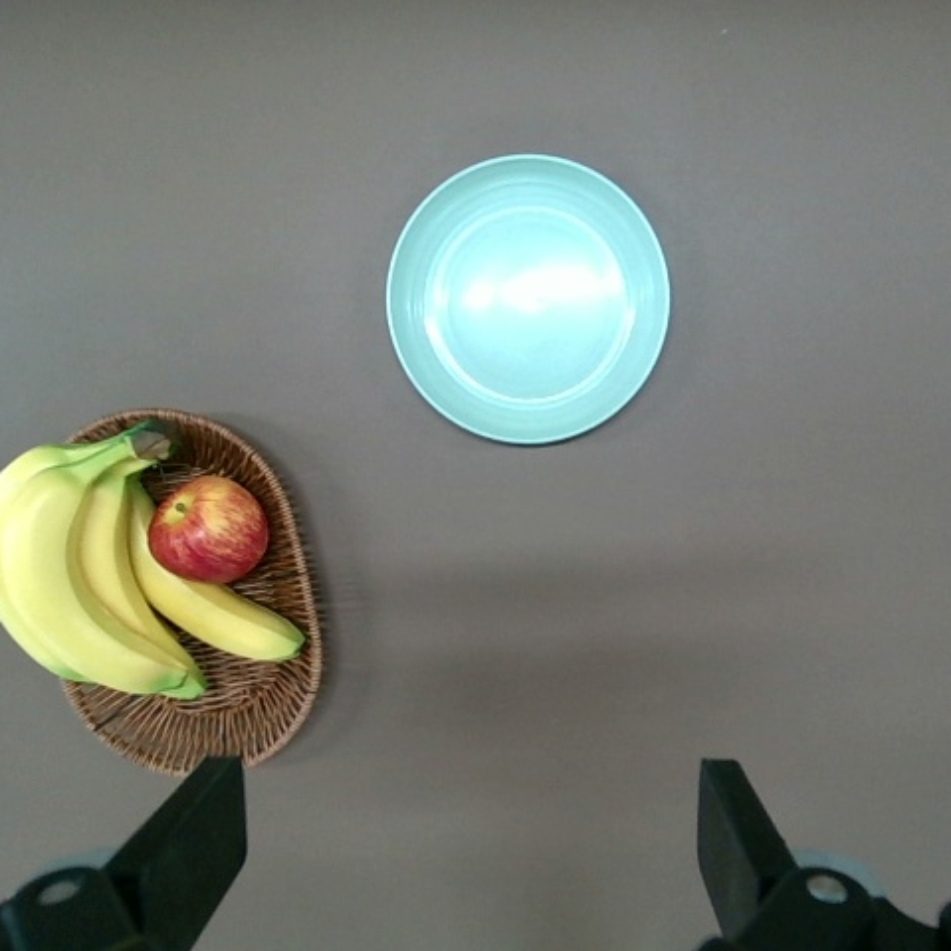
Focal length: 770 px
1. How far do the arm's fingertips sit from the plate seen at (528, 292)? Round it.
44 centimeters
